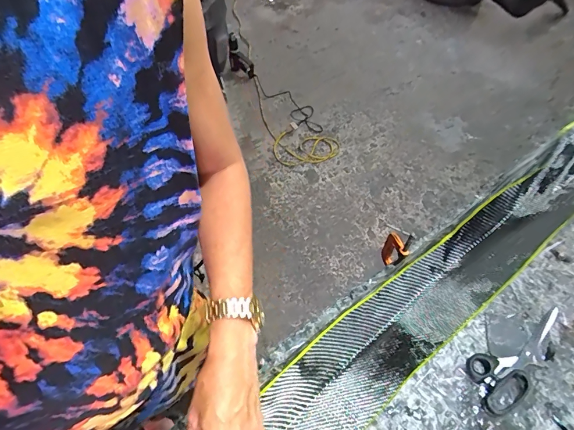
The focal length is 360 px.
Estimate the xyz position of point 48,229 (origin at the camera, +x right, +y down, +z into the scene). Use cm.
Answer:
(-15.0, 0.9, 22.5)

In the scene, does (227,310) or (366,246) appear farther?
(366,246)

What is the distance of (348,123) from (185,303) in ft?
6.620

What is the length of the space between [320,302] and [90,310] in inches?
47.64

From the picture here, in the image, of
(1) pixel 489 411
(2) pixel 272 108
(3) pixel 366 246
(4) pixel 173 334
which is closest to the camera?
(4) pixel 173 334

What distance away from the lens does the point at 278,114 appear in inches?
88.70

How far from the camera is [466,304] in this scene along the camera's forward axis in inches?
21.34

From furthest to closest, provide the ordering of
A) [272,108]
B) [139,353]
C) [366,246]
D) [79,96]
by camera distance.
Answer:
1. [272,108]
2. [366,246]
3. [139,353]
4. [79,96]

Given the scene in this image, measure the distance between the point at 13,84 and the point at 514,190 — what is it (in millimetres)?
810

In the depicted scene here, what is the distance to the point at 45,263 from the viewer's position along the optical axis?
24.0 centimetres

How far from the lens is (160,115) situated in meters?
0.264

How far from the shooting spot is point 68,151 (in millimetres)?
211

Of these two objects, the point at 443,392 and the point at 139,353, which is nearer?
the point at 139,353

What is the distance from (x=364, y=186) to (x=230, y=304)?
1584 millimetres

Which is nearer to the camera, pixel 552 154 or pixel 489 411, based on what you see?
pixel 489 411

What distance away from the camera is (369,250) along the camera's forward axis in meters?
1.631

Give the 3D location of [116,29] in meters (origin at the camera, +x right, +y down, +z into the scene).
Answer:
(-0.100, -0.109, 0.210)

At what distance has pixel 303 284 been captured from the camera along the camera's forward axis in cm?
150.3

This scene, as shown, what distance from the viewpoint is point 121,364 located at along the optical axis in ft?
1.126

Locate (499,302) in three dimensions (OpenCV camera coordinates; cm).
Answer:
(38.0, 15.6, 63.6)

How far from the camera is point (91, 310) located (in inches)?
11.50

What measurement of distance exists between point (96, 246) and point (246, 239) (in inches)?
7.21

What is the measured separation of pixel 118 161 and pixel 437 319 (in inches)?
19.85
